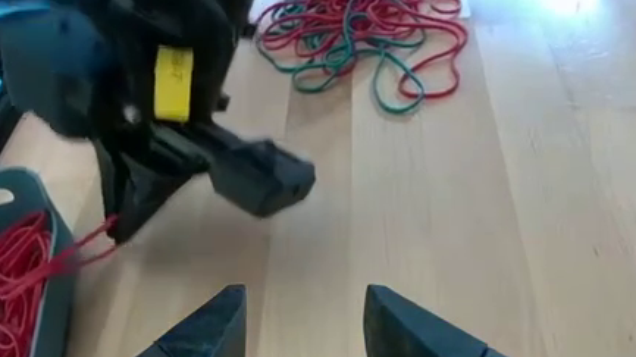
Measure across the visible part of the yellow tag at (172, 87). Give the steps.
Real size ≈ 3.0 cm
Edge pixels: (170, 119), (175, 49)
Size in pixels = √((175 - 170)² + (119 - 49)²) = 70 px
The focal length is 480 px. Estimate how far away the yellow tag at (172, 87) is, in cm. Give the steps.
Distance from the camera = focal length × real size / size in pixels = 480 × 3.0 / 70 = 20.6 cm
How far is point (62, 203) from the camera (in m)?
0.346
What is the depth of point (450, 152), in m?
0.303
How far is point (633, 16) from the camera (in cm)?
33.9
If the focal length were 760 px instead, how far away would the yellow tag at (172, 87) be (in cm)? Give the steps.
Distance from the camera = focal length × real size / size in pixels = 760 × 3.0 / 70 = 32.6 cm
